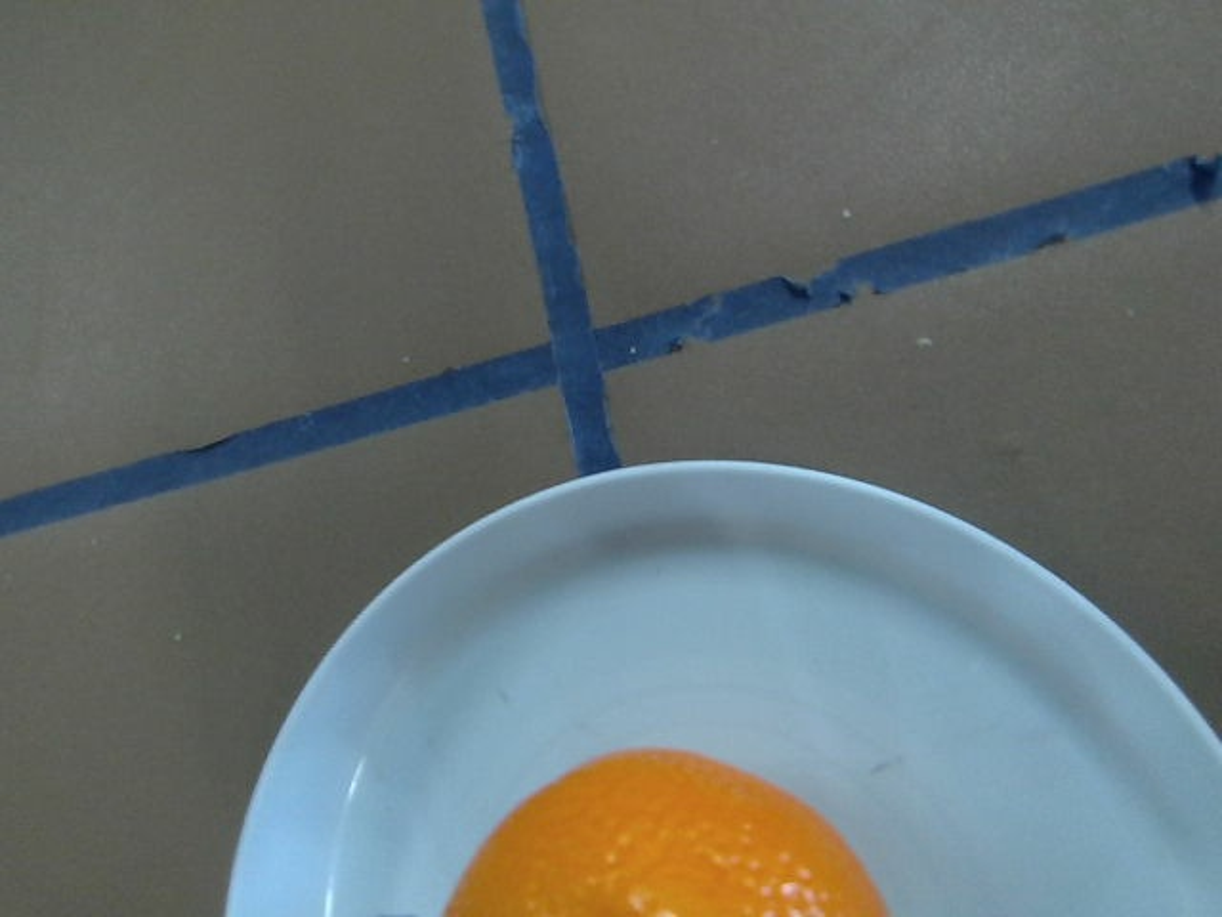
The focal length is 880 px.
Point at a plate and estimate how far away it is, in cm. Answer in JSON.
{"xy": [764, 612], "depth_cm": 17.3}
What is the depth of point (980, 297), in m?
0.176
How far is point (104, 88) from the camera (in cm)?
24.8
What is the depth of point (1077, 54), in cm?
17.9
